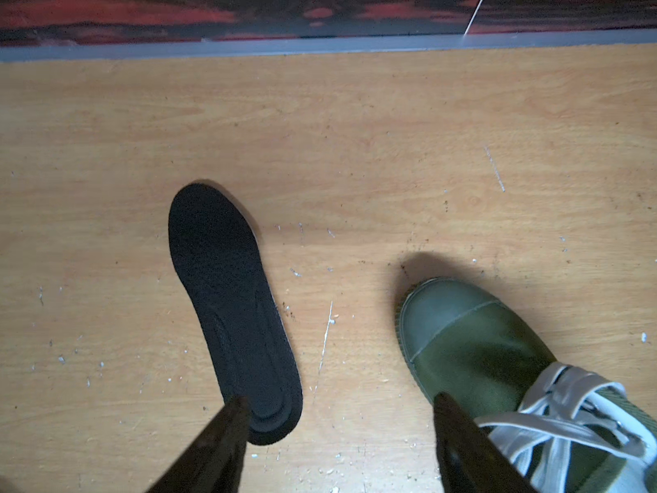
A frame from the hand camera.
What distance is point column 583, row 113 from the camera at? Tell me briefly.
I'd say 300 mm.
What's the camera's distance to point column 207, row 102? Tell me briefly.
About 303 mm.
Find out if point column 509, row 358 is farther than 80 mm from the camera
Yes.
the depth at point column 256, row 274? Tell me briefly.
264 mm or so.
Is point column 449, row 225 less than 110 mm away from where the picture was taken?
No.
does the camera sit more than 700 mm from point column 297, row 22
No.
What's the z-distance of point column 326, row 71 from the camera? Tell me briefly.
About 311 mm from the camera.
